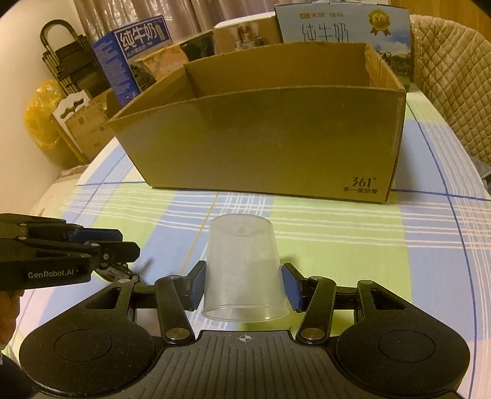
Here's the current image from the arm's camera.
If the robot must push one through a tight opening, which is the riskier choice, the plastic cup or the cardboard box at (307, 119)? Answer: The cardboard box.
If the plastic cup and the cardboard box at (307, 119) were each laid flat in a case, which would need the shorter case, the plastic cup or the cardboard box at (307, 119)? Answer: The plastic cup.
